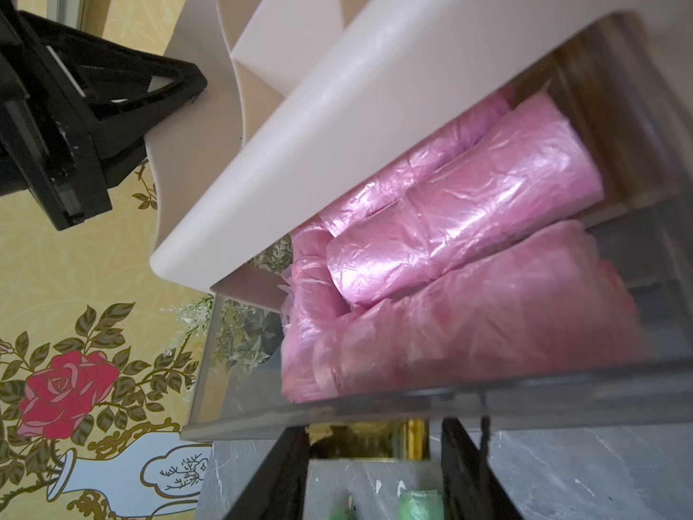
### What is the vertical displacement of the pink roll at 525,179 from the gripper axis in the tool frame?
up 6.4 cm

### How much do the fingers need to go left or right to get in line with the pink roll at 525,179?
right 4.4 cm

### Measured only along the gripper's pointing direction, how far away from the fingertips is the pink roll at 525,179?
2.8 cm

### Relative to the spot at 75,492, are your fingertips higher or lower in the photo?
higher

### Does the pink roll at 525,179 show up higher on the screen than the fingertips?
yes

